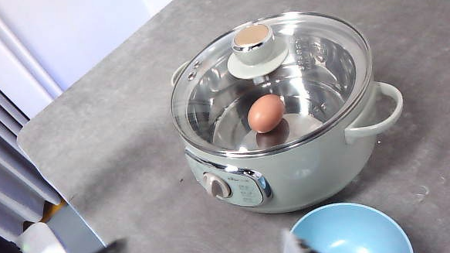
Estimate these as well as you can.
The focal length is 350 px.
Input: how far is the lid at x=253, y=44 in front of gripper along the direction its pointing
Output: Around 281 mm to go.
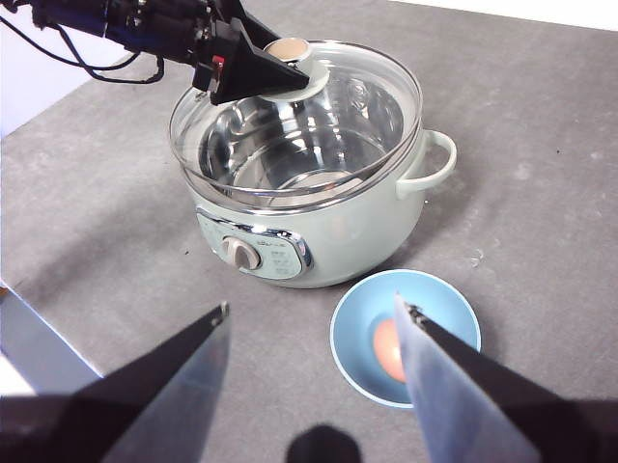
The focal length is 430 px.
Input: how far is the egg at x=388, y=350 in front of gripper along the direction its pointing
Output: Around 193 mm to go.
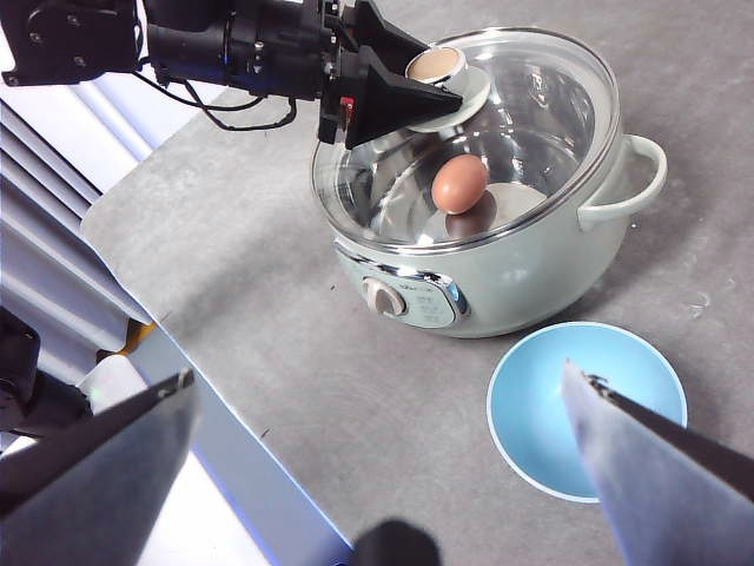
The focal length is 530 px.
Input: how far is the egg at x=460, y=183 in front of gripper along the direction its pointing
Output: Around 333 mm to go.
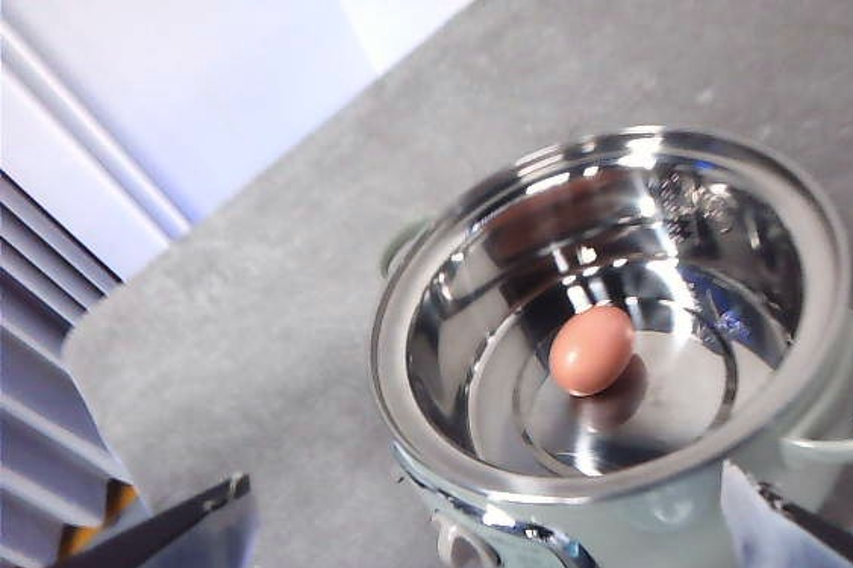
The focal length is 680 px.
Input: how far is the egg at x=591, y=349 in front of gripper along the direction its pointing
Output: Around 237 mm to go.
